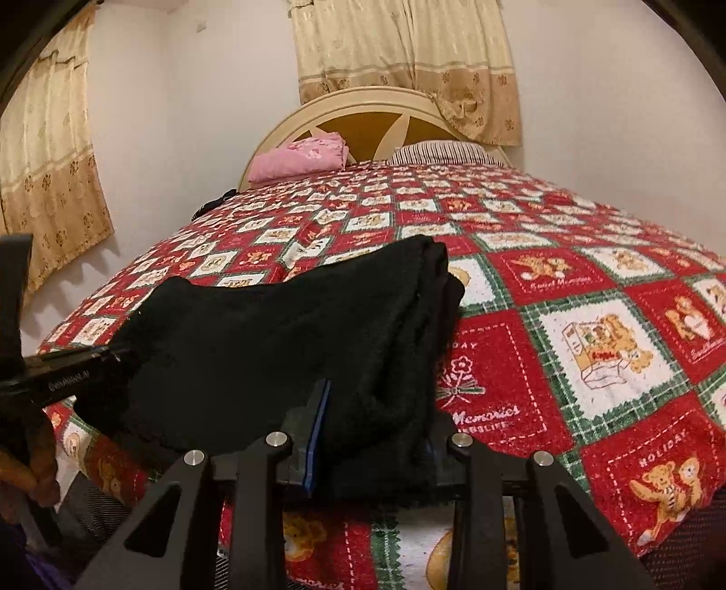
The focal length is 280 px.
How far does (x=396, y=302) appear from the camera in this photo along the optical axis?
14.1 cm

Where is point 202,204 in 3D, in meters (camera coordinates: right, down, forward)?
(-1.394, -0.915, 1.955)

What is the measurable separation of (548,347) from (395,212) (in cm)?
44.3

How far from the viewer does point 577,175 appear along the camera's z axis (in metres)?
1.466

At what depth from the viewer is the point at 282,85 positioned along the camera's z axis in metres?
1.442

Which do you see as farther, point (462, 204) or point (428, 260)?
point (462, 204)

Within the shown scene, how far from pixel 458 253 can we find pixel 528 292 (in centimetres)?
9.7

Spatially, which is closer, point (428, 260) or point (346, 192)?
point (428, 260)

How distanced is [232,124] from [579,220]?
2.255 meters

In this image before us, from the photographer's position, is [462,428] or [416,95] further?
[416,95]

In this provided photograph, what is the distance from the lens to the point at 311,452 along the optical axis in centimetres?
7.2

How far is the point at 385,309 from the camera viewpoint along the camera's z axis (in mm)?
142

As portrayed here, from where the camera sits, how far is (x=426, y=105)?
56.09 inches

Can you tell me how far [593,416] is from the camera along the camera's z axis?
0.090 metres

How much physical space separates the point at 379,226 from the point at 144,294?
1.512 ft

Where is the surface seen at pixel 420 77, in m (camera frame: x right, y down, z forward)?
(0.365, -1.579, 1.355)

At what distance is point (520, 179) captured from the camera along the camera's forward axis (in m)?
0.855

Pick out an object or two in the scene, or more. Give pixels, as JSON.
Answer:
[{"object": "pants", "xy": [282, 336]}]
